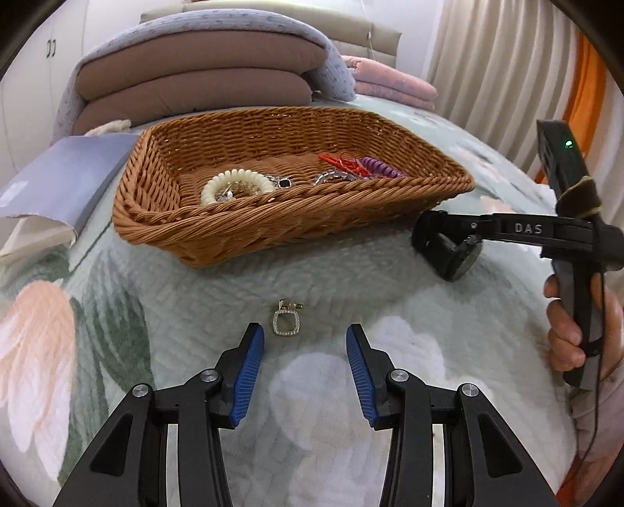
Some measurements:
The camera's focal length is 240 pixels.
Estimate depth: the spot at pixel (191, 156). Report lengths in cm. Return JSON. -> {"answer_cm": 20.7}
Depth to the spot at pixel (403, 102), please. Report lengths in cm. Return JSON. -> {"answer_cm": 106.0}
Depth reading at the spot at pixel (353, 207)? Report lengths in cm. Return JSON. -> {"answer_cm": 12.2}
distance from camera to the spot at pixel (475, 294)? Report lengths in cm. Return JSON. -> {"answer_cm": 17.0}
